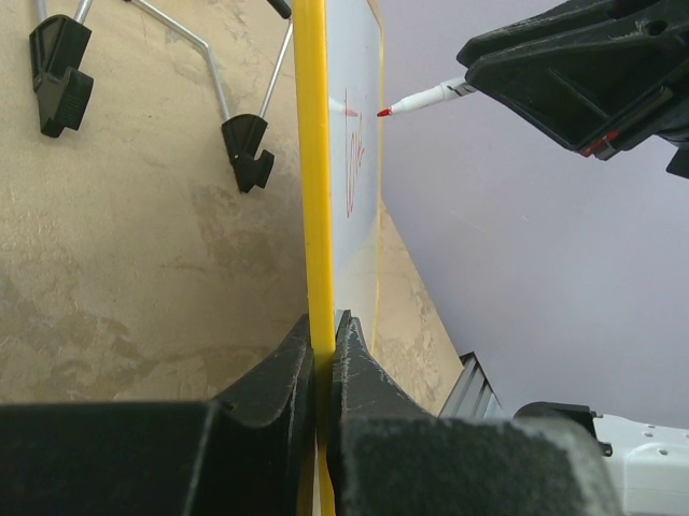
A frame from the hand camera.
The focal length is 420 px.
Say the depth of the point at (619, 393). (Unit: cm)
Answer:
59.5 cm
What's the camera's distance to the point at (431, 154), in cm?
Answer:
65.9 cm
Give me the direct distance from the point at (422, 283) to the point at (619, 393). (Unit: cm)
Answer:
32.1 cm
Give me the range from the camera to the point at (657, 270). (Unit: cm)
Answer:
55.5 cm
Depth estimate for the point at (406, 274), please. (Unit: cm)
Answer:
60.3 cm
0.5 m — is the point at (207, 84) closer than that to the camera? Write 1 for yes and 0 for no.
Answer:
1
